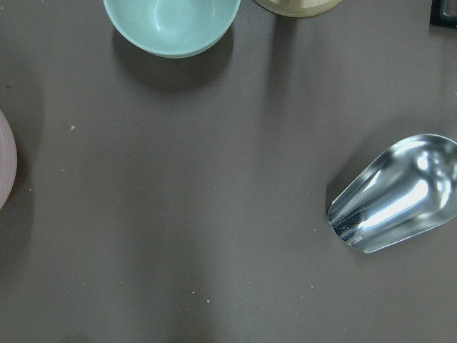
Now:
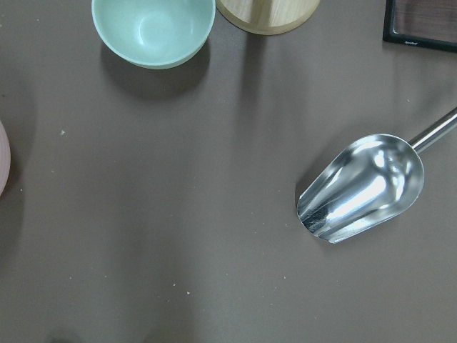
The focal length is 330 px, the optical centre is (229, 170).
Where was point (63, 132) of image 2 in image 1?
[73, 127]
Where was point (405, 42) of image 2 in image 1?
[456, 26]
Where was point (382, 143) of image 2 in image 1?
[427, 143]
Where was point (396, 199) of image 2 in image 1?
[440, 207]
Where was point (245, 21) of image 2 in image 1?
[273, 2]
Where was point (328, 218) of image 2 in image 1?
[362, 225]
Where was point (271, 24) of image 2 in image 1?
[303, 5]
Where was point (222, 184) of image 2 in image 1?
[245, 185]
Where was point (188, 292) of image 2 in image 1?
[207, 300]
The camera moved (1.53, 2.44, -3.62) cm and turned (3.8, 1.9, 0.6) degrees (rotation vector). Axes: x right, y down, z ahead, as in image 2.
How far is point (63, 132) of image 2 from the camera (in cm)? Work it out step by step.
In image 1: (73, 127)
Lens distortion: small
Corrected for the turn = (73, 127) rotated by (-3.8, -1.9, -0.6) degrees = (60, 150)
Disparity in y = 150 - 132 = 18 px
Pixels from centre = 150 - 170 = -20 px
Depth = (focal length × move down - pixels from centre × move ahead) / disparity = (330 × 2.44 - (-20) × (-3.62)) / 18 = (805.2 - 72.4) / 18 = 732.8 / 18 = 40.7 cm
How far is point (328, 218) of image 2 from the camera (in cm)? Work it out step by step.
In image 1: (362, 225)
Lens distortion: small
Corrected for the turn = (362, 225) rotated by (-3.8, -1.9, -0.6) degrees = (352, 246)
Disparity in y = 246 - 218 = 28 px
Pixels from centre = 246 - 170 = 76 px
Depth = (focal length × move down - pixels from centre × move ahead) / disparity = (330 × 2.44 - 76 × (-3.62)) / 28 = (805.2 - (-275.12)) / 28 = 1080.32 / 28 = 38.6 cm
